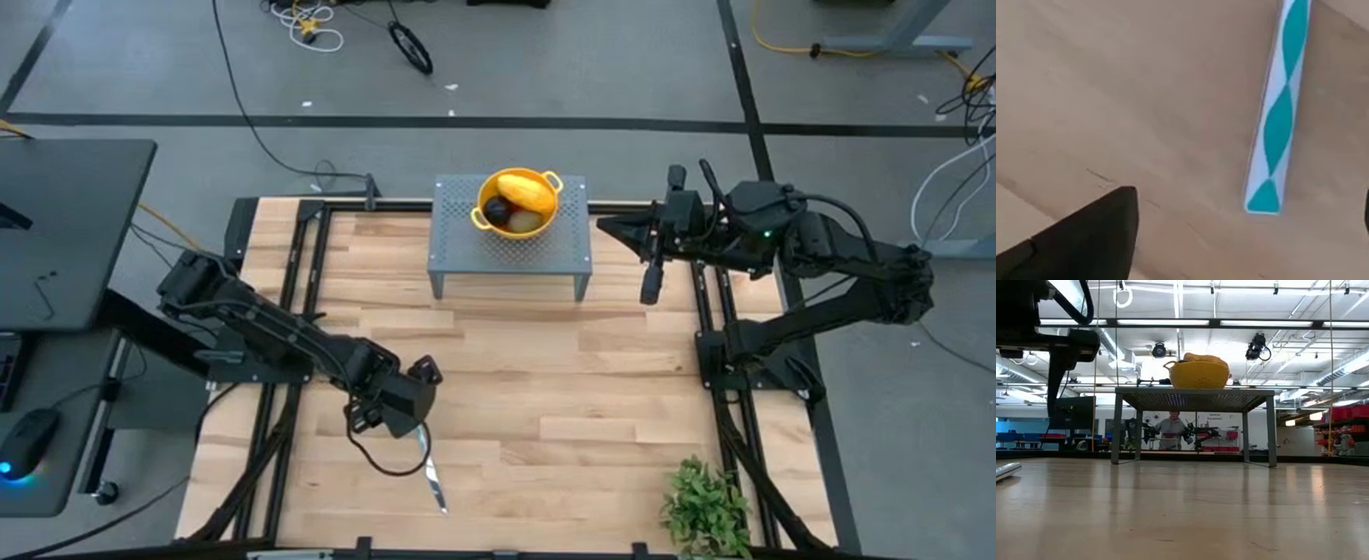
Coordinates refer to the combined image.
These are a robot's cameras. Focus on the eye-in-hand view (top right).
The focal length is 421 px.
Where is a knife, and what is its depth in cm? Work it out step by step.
Location: (1288, 67)
Opposite edges: (1272, 54), (1303, 59)
Apparent size = √((1303 - 1272)² + (59 - 54)²) = 31 px
Real size ≈ 1.1 cm
Distance = focal length · real size / apparent size = 421 · 1.1 / 31 = 14.9 cm
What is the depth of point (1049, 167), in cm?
18.3
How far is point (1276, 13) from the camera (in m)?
0.154
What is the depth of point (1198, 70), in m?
0.163
